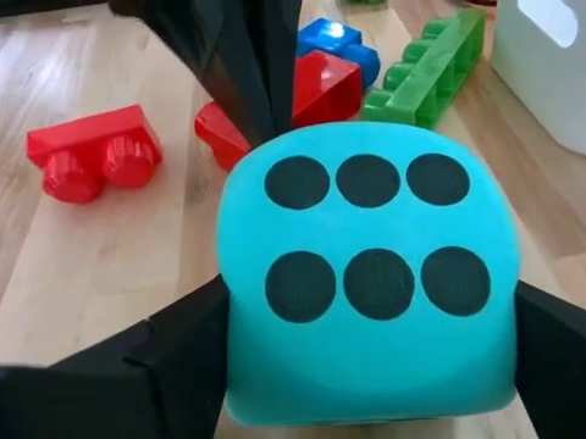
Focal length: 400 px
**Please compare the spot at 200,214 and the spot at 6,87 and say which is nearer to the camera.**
The spot at 200,214

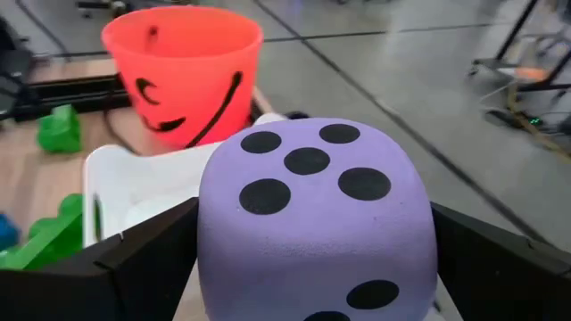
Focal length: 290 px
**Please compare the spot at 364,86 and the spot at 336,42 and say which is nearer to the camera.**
The spot at 364,86

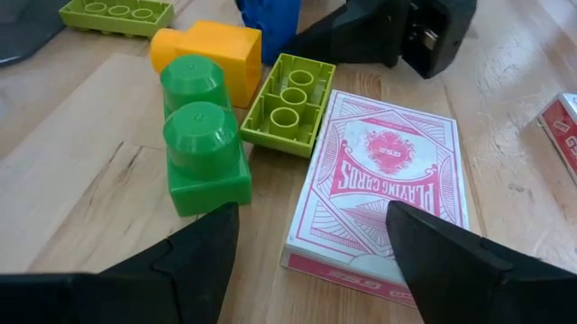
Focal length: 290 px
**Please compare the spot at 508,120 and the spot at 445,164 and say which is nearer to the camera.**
The spot at 445,164

